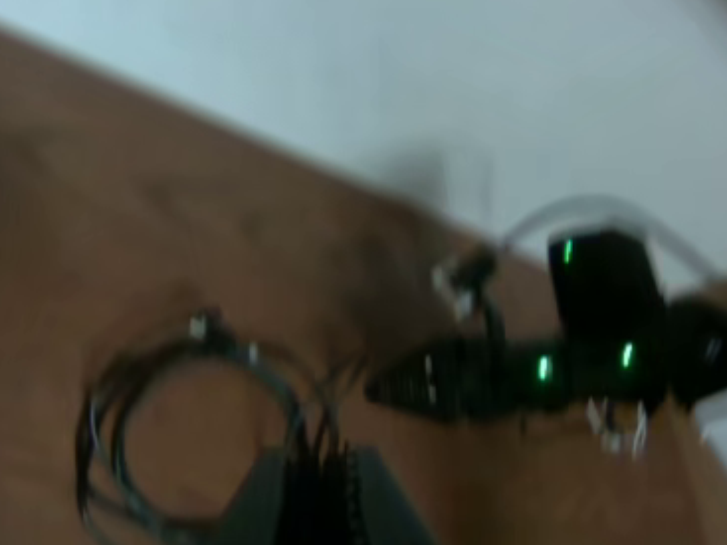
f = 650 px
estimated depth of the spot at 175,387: 49.0 cm
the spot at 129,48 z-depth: 53.5 cm
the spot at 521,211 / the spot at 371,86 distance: 31.1 cm
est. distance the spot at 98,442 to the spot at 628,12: 55.0 cm
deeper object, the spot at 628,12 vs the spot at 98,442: The spot at 628,12
